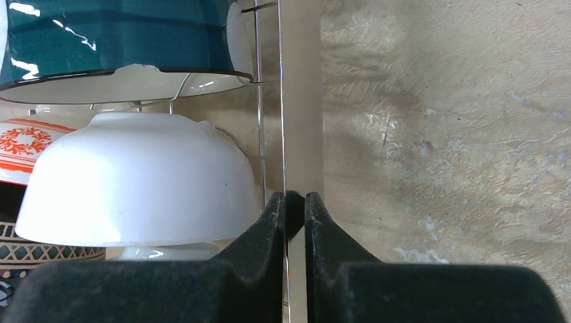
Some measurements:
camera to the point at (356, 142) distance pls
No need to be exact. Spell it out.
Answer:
Eight inches
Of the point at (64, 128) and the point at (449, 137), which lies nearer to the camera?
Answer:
The point at (449, 137)
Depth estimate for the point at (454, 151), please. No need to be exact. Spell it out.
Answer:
Seven inches
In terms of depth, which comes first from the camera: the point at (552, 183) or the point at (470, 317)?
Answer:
The point at (470, 317)
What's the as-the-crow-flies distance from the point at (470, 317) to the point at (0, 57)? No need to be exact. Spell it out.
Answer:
Six inches
